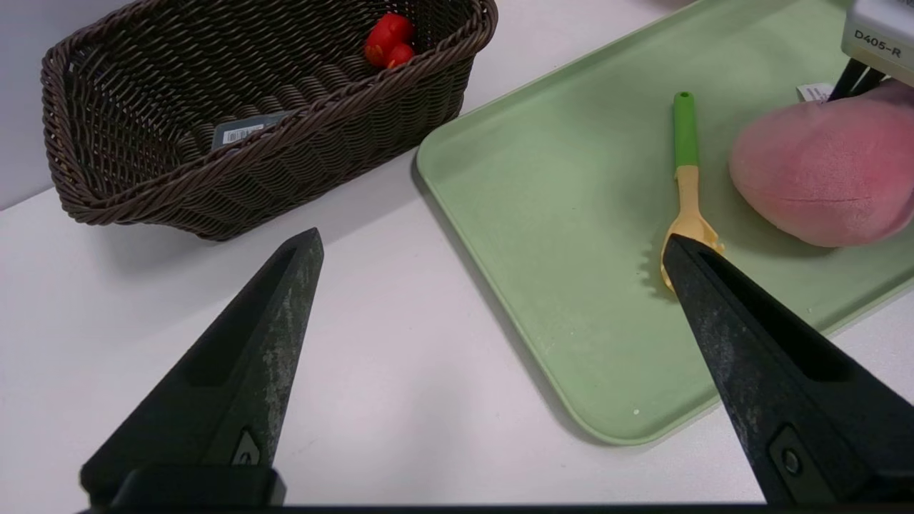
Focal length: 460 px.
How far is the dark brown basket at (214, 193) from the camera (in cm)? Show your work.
True span ~ 28.0 cm
Edge pixels: (42, 120), (450, 120)
Apparent span = 450 - 42 = 408 px
Depth = focal length * true span / apparent span = 460 * 28.0 / 408 = 31.6 cm
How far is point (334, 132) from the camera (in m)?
0.30
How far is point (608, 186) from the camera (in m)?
0.33
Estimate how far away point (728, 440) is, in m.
0.25
